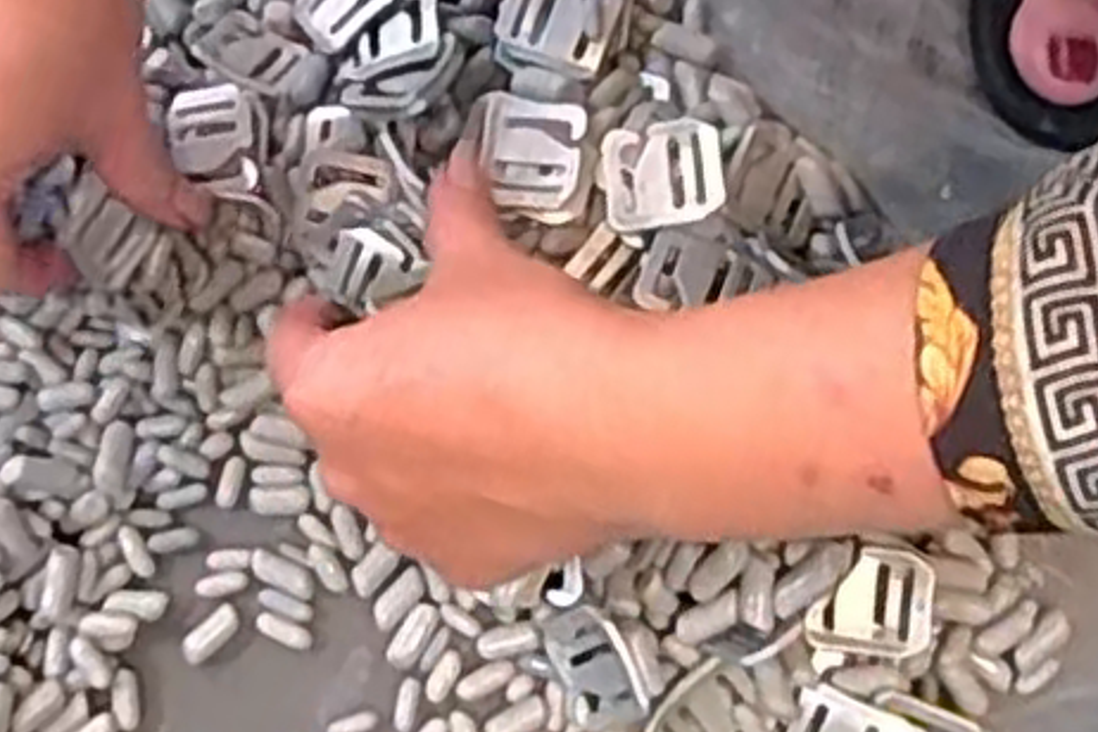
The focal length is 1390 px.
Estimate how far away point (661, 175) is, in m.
0.402
